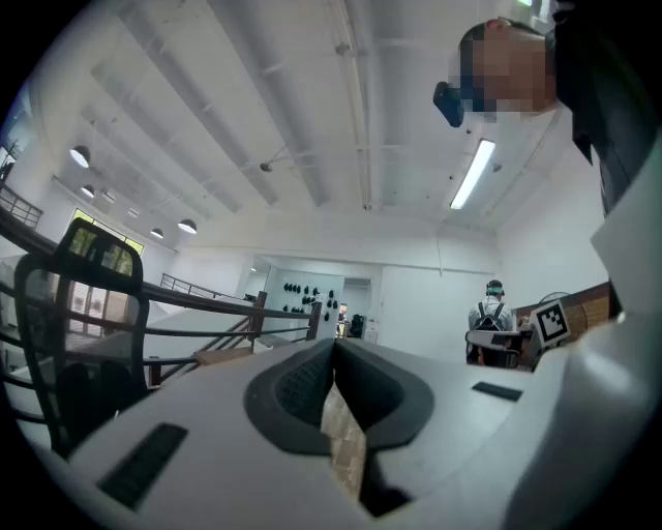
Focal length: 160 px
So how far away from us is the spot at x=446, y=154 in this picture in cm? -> 180 centimeters
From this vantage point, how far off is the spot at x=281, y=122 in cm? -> 188 centimeters
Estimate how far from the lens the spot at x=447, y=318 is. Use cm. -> 228 centimeters
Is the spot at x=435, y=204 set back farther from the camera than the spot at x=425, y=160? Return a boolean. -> True
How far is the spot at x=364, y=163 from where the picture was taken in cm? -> 225 centimeters
